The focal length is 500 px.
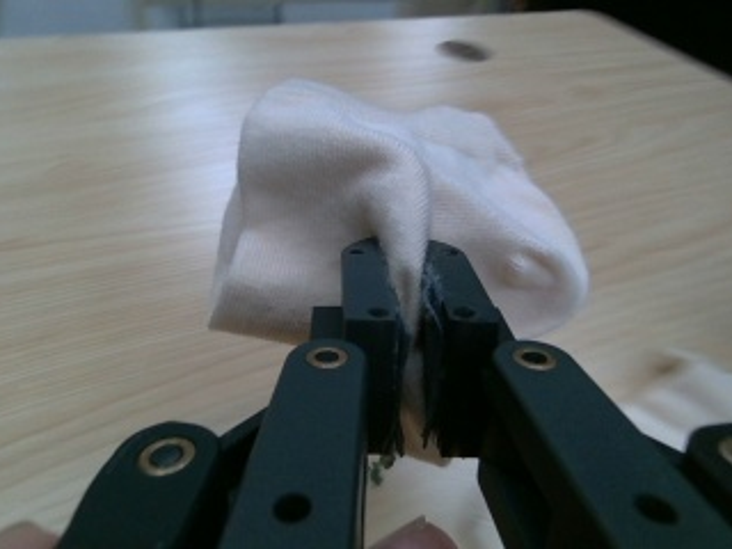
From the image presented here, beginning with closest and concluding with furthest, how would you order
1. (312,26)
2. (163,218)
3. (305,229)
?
(305,229), (163,218), (312,26)

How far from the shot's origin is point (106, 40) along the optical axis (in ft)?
1.265

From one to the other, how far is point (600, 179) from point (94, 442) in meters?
0.324

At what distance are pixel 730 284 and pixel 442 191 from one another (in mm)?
243

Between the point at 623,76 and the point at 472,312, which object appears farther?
the point at 623,76

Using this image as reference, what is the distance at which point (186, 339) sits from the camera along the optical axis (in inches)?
7.86

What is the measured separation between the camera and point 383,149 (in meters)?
0.103

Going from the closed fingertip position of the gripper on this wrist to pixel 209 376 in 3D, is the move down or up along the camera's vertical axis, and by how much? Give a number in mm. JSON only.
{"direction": "down", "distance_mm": 32}

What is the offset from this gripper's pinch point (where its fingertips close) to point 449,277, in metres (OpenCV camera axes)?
(0.009, -0.007, -0.021)

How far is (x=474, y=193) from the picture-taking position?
11.6 centimetres

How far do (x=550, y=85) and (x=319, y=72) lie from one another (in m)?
0.203

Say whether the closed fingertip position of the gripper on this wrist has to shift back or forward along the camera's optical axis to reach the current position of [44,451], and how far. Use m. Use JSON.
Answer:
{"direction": "forward", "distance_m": 0.047}

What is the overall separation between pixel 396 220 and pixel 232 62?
34.2 cm

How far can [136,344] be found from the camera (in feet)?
0.640

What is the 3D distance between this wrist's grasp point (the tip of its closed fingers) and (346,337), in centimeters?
3.6

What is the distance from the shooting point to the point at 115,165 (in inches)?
10.73

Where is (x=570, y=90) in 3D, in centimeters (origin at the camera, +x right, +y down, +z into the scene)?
(17.7, -16.0, 43.4)

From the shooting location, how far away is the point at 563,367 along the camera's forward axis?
0.072 meters

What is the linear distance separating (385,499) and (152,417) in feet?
0.285

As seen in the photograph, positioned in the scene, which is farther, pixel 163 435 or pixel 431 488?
pixel 431 488

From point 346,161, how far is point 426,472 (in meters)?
0.120

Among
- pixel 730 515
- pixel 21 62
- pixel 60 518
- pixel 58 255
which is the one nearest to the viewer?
pixel 730 515

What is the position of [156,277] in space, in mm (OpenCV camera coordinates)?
(-94, 2, 221)

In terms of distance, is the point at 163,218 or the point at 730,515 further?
the point at 163,218

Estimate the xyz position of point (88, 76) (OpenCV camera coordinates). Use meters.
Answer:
(-0.195, -0.138, 0.339)

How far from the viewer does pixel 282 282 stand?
0.111m

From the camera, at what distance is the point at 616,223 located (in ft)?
0.985
